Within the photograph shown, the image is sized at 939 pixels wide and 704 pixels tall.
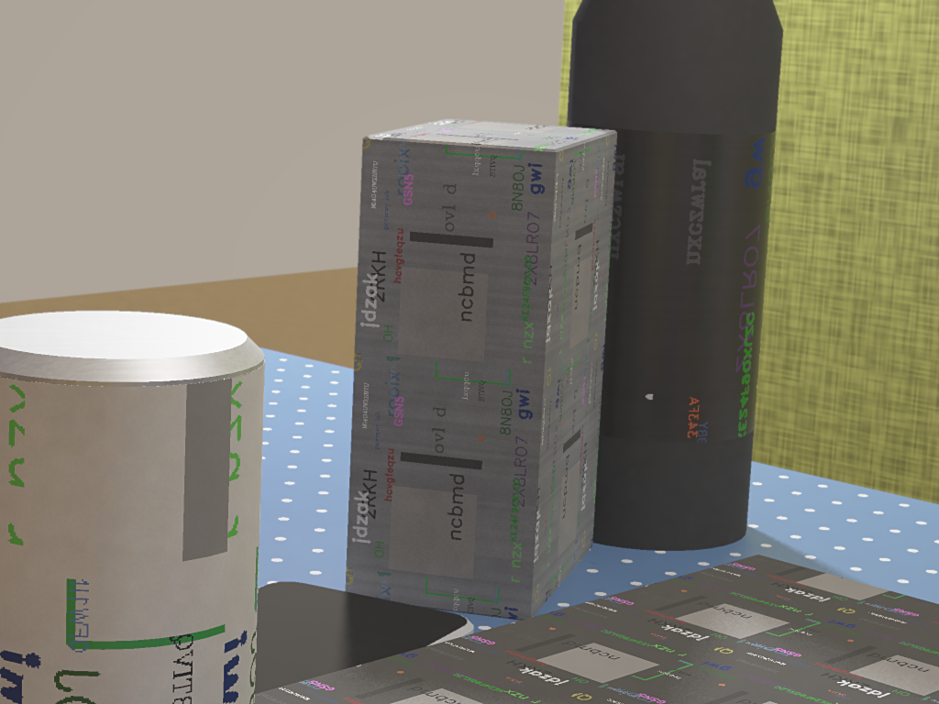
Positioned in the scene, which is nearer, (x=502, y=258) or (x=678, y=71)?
(x=502, y=258)

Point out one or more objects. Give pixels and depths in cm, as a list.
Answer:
- box (478, 362): 66.5 cm

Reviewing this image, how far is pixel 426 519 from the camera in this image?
2.224 ft

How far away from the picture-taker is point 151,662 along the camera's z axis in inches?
17.45

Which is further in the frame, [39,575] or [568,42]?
[568,42]

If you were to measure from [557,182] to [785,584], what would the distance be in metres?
0.140

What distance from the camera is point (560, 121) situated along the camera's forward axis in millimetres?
1335

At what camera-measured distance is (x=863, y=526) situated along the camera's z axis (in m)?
0.813

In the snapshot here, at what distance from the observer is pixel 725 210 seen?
0.747 metres

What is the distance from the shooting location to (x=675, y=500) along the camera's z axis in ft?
2.501

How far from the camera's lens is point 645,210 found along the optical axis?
0.744 metres

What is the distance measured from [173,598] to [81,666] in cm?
2.4

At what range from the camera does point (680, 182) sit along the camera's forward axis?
2.431 ft

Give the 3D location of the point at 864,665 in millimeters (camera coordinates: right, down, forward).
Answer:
(103, 82, 557)

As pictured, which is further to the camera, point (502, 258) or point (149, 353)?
point (502, 258)

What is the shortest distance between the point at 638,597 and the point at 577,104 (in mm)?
219

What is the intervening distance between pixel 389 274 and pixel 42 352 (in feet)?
0.792

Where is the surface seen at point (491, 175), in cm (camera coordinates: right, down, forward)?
(0.7, -5.4, 65.4)
